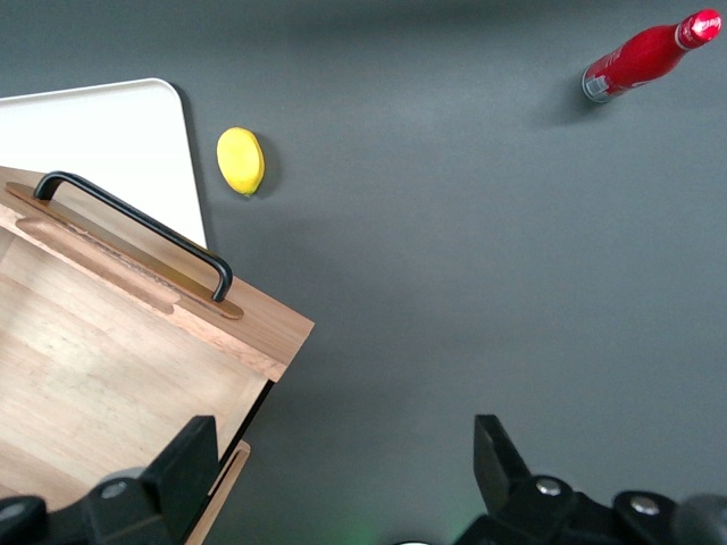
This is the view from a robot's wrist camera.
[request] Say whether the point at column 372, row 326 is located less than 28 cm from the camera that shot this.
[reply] no
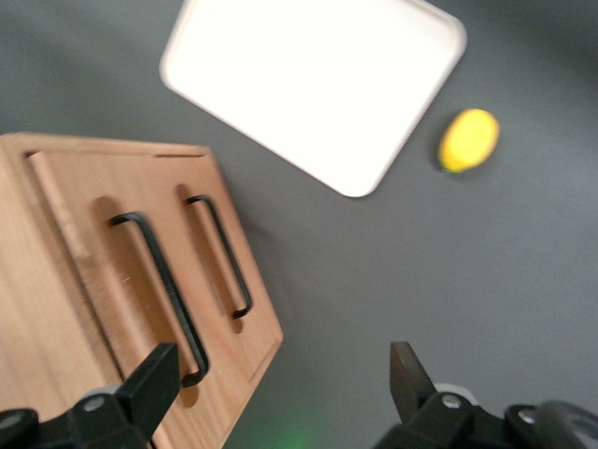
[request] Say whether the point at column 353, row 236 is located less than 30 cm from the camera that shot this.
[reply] no
